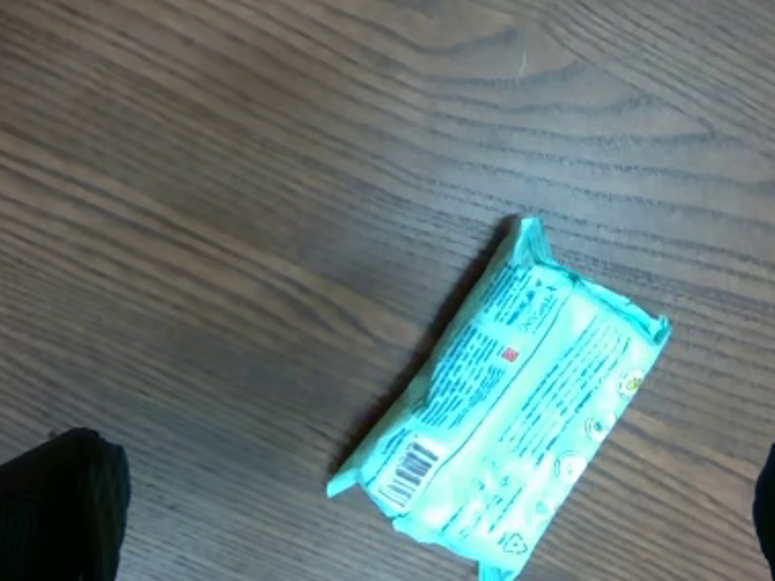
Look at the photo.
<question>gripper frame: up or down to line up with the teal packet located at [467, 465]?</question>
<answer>down</answer>
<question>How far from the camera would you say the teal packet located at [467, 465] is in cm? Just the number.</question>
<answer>24.6</answer>
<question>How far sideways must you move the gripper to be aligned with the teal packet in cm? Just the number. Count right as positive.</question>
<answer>1.2</answer>
